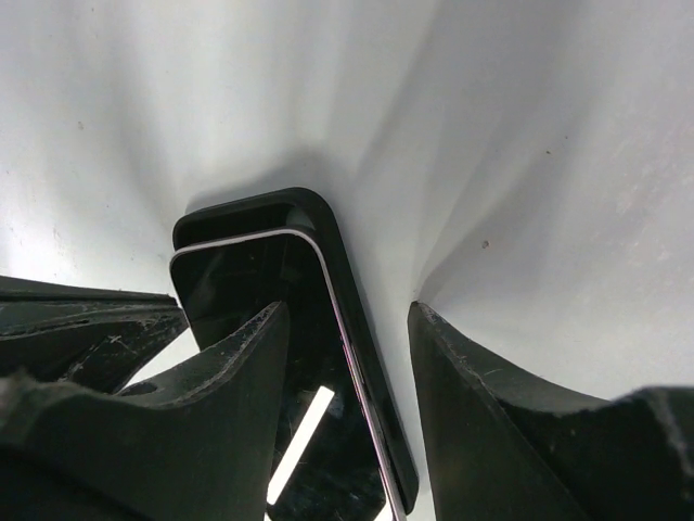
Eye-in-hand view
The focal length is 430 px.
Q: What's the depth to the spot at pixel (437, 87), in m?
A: 0.121
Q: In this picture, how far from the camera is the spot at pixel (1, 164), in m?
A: 0.226
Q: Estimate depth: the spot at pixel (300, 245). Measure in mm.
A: 147
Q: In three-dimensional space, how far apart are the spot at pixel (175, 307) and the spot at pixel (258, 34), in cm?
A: 11.2
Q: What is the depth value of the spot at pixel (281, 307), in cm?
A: 14.0
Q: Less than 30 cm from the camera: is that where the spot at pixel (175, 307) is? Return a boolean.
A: True
